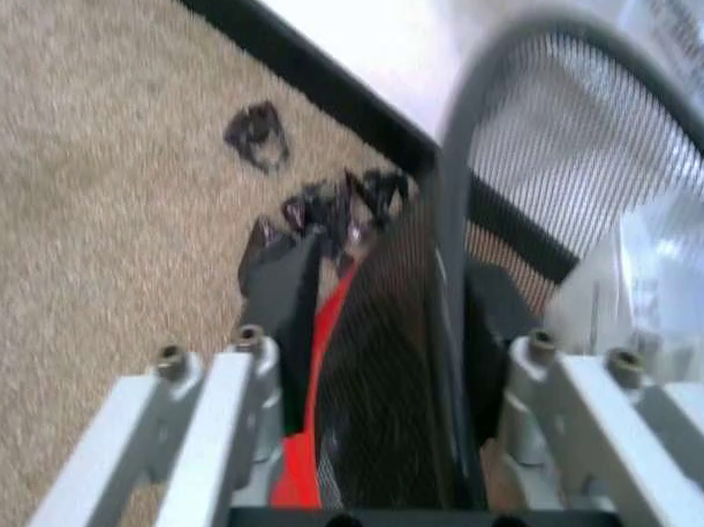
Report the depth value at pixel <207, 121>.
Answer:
36.6 cm
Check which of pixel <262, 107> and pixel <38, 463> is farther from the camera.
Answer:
pixel <262, 107>
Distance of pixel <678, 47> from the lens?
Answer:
24.3 cm
